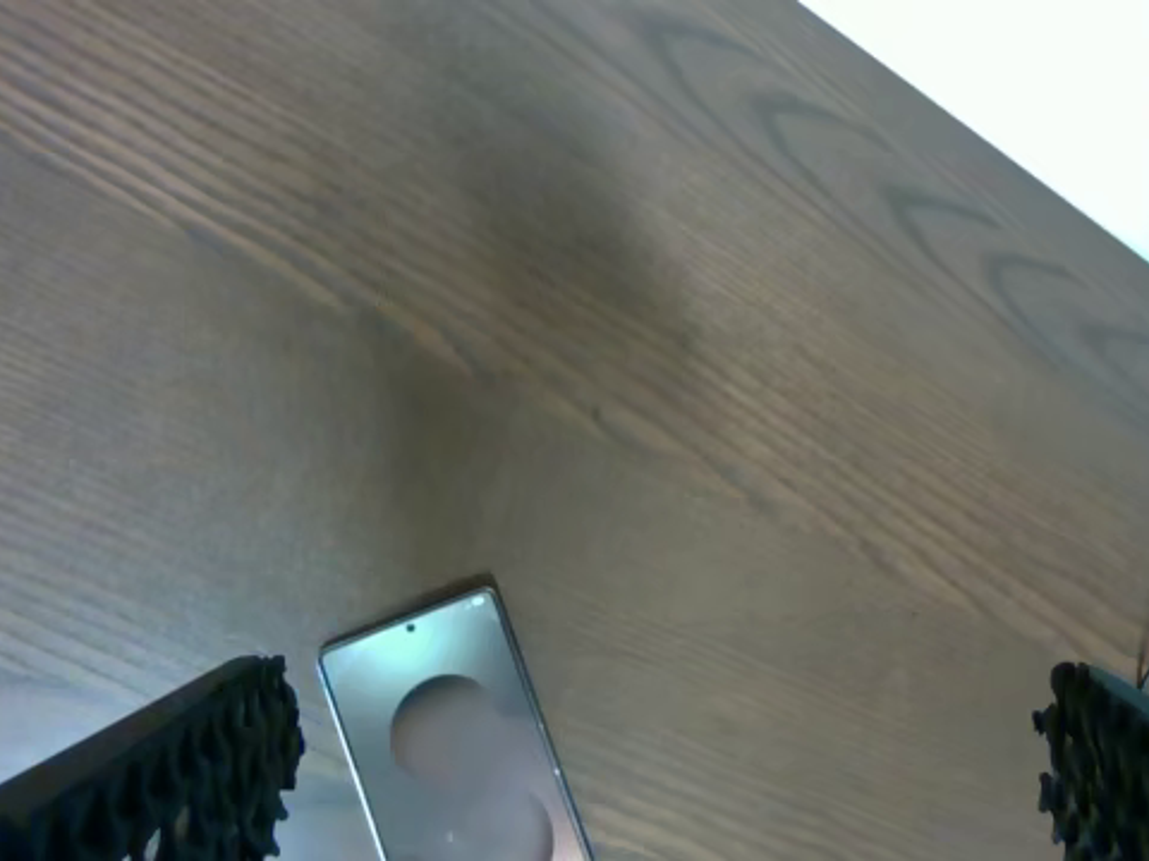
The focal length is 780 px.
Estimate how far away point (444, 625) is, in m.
0.347
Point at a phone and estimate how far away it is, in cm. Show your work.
Location: (424, 678)
Edges: (357, 784), (542, 719)
Apparent span = √((542 − 357)² + (784 − 719)²) = 196 px
Actual span ≈ 8.1 cm
Distance = focal length × actual span ÷ apparent span = 780 × 8.1 ÷ 196 = 32.2 cm
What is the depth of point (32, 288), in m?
0.309
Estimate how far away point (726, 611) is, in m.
0.412
